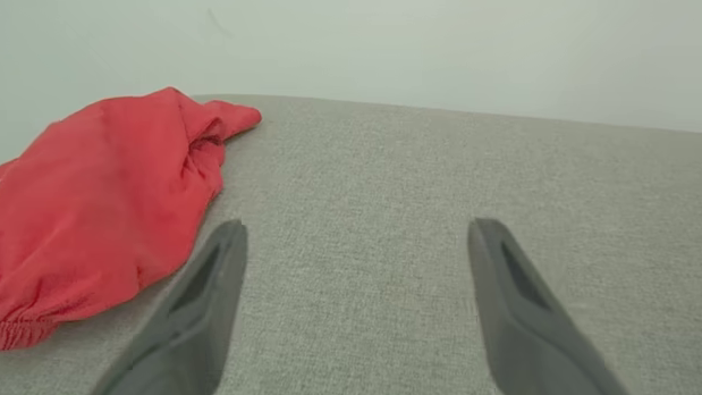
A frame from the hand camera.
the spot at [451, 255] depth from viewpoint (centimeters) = 28.0
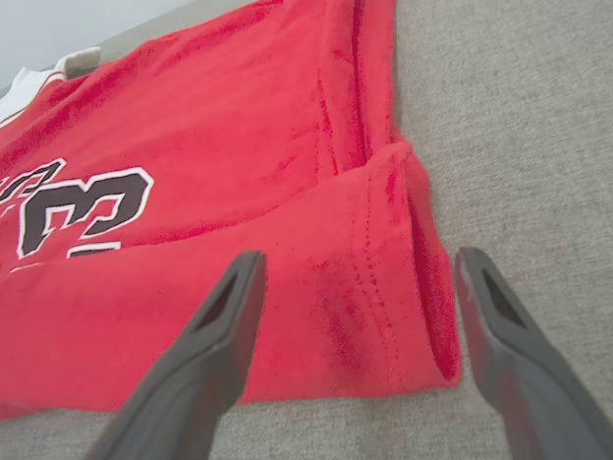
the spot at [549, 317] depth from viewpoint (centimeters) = 13.0
